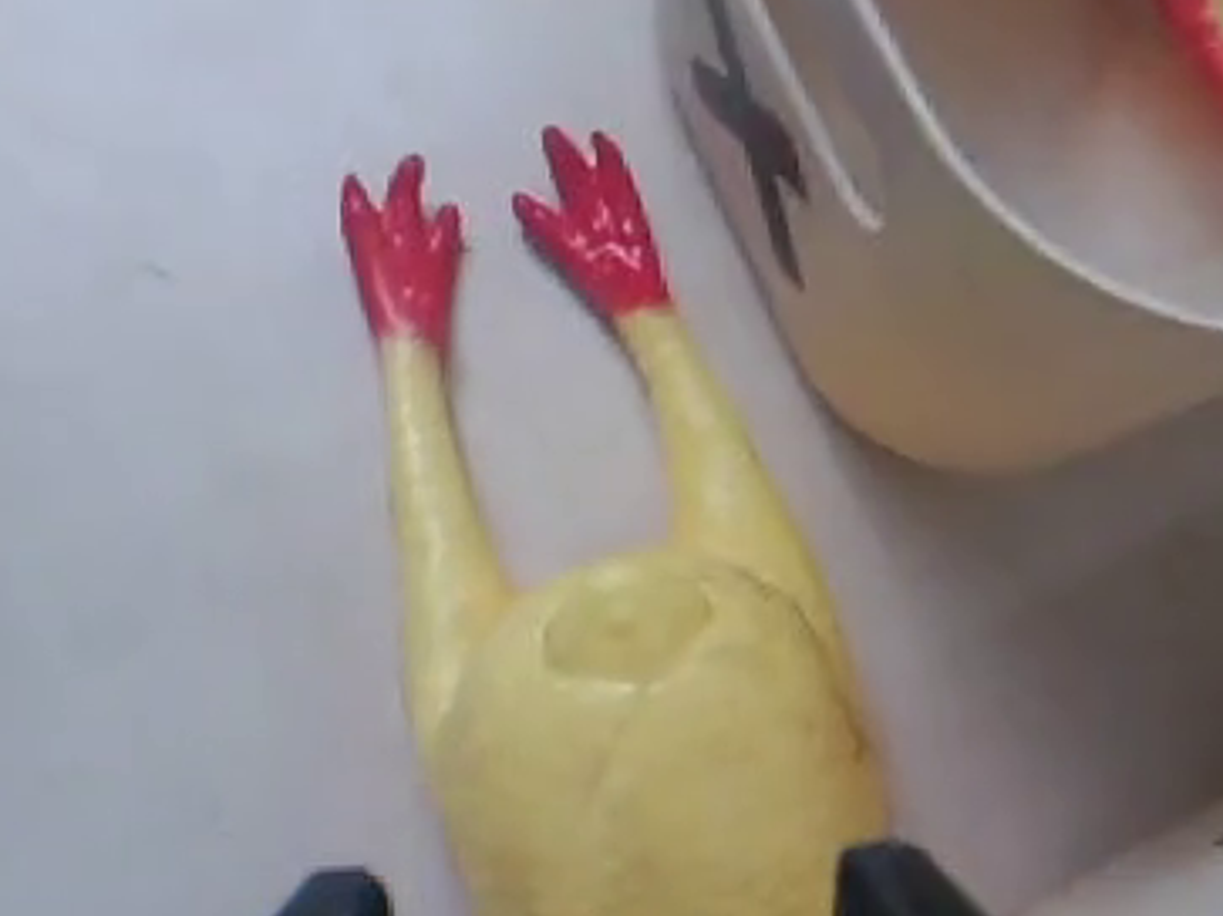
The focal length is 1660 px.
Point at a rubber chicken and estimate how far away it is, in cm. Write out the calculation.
Position in the image: (655, 776)
Opposite edges: (453, 841), (861, 724)
Apparent span = √((861 - 453)² + (841 - 724)²) = 424 px
Physical span ≈ 7.6 cm
Depth = focal length × physical span / apparent span = 1660 × 7.6 / 424 = 29.8 cm
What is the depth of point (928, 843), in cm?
34.5
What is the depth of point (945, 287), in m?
0.259
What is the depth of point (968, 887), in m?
0.344
